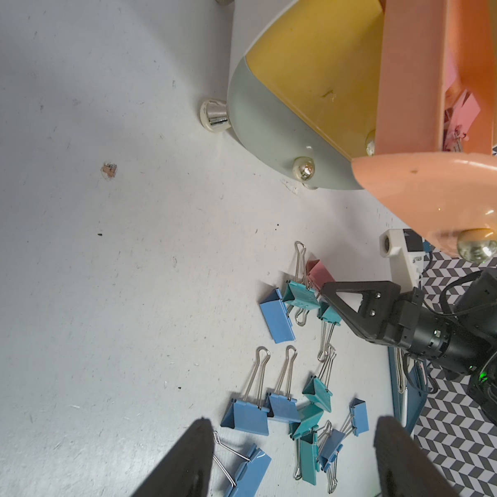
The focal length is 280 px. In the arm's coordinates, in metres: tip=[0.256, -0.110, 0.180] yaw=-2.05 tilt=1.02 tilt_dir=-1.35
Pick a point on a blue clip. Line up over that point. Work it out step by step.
Blue clip: at (272, 307)
Spot straight below the gripper: (103, 358)
Gap right in the picture ≈ 0.164 m
Gap up in the picture ≈ 0.029 m
Picture right, in the arm's axes = (cos(yaw), sin(yaw)) = (cos(-2.05), sin(-2.05)) = (-0.461, -0.887)
Picture up, in the arm's axes = (-sin(yaw), cos(yaw)) = (0.887, -0.461)
Move = gap right * picture right + gap up * picture up = 0.164 * (-0.461, -0.887) + 0.029 * (0.887, -0.461) = (-0.050, -0.159) m
New position = tip + move = (0.256, -0.110) + (-0.050, -0.159) = (0.206, -0.269) m
Length of the move = sqrt((-0.050)^2 + (-0.159)^2) = 0.167 m
Lined up already (within 0.02 m)? 0.167 >= 0.02, so no
